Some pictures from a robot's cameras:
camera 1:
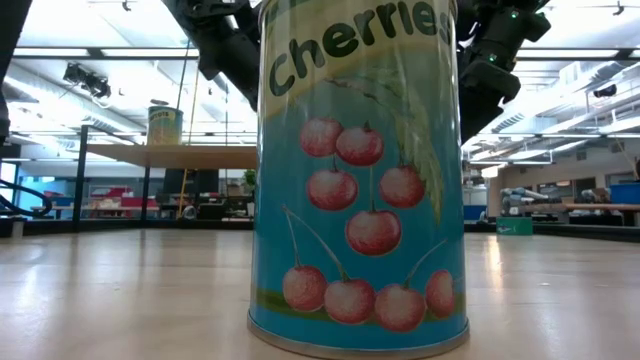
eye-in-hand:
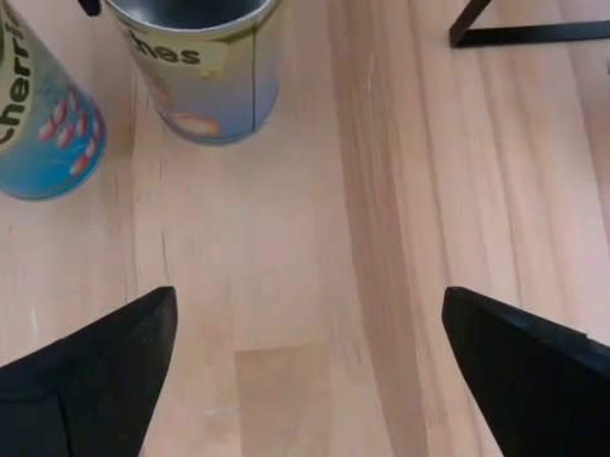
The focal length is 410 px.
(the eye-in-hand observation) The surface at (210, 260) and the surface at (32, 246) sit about 89 mm from each other.
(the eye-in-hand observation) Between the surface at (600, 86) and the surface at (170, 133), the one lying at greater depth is the surface at (600, 86).
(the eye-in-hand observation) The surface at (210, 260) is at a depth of 207 mm.
